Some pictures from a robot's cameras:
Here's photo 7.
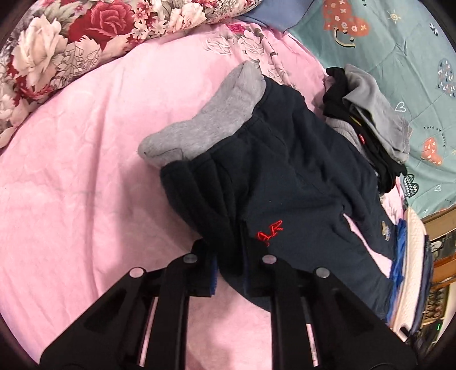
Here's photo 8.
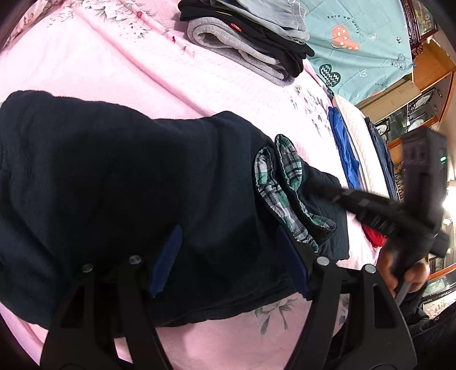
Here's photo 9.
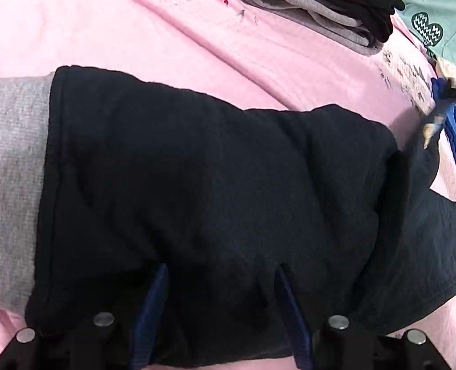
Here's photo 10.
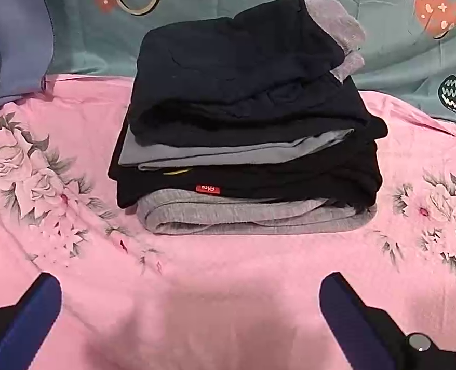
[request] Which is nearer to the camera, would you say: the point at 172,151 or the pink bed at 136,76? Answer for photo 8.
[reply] the point at 172,151
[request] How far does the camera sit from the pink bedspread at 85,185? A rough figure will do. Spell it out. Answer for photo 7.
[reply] ten centimetres
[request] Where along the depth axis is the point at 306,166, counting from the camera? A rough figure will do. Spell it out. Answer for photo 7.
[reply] twenty centimetres
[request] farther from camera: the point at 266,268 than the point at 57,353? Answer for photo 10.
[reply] yes
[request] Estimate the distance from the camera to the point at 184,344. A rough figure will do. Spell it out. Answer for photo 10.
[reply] twenty-three centimetres
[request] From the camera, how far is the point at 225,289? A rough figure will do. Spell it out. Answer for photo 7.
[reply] thirteen centimetres
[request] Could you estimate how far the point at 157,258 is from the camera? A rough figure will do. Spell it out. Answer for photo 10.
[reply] twenty-nine centimetres
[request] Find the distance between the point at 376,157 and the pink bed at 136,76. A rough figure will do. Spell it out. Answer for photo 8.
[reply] eighty-seven centimetres
